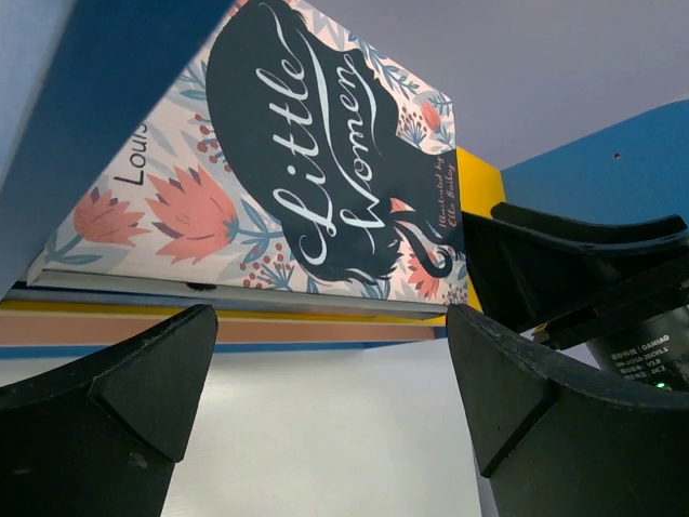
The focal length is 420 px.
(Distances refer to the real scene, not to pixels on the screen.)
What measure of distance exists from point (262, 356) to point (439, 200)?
0.39 metres

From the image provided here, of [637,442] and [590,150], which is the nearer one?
[637,442]

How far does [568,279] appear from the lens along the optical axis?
0.680 feet

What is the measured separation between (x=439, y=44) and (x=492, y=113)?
7.65 inches

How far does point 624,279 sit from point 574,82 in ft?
1.92

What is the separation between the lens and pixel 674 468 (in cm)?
5.1

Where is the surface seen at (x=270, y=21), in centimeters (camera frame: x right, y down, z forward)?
(-3.0, -9.7, 17.3)

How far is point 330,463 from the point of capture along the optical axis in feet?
1.89

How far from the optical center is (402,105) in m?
0.22

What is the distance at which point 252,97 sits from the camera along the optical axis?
6.17 inches

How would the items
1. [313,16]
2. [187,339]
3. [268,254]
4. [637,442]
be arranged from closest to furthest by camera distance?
[637,442] → [187,339] → [268,254] → [313,16]

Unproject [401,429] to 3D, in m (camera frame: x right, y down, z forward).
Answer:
(0.095, 0.283, 0.691)

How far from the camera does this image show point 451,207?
0.23 m

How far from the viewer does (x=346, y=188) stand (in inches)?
7.16

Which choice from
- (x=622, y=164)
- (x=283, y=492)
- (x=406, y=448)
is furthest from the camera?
(x=406, y=448)

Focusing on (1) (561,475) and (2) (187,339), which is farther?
(2) (187,339)

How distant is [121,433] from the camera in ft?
0.29

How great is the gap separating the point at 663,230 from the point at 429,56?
1.587ft

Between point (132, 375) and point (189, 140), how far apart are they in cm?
7.6

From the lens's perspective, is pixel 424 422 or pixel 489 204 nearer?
pixel 489 204

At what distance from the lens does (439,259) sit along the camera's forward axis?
0.21m

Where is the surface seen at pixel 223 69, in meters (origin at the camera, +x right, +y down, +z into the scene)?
(-0.043, -0.067, 0.150)

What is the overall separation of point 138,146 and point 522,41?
1.954ft
